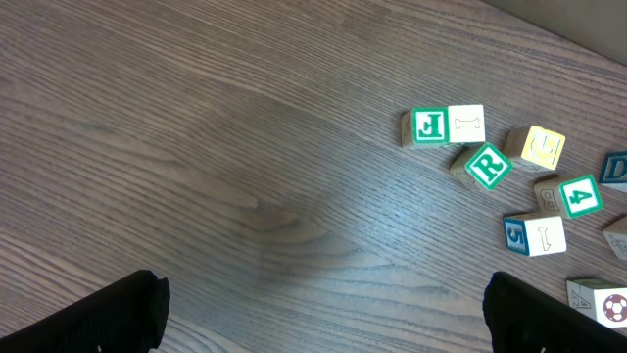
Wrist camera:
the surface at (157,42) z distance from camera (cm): 28.9
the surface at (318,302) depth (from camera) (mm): 279
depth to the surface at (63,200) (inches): 11.1
